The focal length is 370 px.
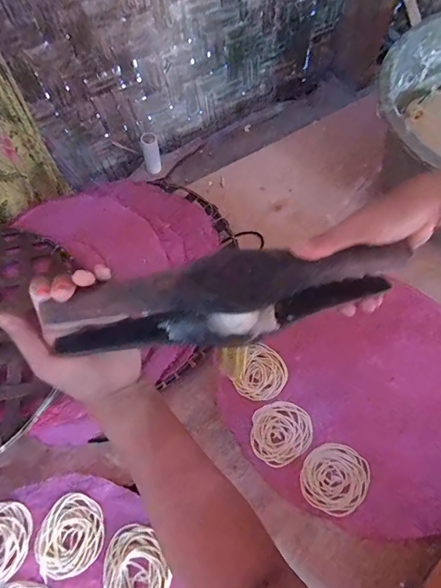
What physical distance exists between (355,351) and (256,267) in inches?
10.19

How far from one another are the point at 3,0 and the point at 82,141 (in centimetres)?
23.8

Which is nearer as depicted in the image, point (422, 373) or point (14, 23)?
point (422, 373)

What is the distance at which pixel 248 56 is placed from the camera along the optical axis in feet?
2.57

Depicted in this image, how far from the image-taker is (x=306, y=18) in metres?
0.77

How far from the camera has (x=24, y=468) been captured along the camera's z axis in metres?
0.47

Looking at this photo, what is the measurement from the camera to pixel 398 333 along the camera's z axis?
500 millimetres

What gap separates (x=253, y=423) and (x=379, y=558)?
0.19 metres

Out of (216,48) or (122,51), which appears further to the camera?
(216,48)

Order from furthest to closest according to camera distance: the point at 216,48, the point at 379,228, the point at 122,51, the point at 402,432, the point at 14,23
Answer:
1. the point at 216,48
2. the point at 122,51
3. the point at 14,23
4. the point at 402,432
5. the point at 379,228

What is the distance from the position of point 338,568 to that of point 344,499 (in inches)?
2.60

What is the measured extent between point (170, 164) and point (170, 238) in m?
0.35

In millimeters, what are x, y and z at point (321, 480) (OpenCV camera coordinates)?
(116, 215, 421)

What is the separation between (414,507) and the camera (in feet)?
1.31

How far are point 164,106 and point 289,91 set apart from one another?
32.2 cm

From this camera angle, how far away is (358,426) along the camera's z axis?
17.76 inches

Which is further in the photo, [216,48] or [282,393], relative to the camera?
[216,48]

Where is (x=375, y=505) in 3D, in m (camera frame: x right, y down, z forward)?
(0.171, 0.233, 0.404)

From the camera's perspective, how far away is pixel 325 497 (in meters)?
0.41

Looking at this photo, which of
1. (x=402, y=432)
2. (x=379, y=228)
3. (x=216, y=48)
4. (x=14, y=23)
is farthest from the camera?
(x=216, y=48)

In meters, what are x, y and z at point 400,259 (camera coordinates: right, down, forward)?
(0.157, -0.030, 0.320)

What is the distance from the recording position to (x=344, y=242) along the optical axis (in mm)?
303

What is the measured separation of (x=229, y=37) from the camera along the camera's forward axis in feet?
2.41
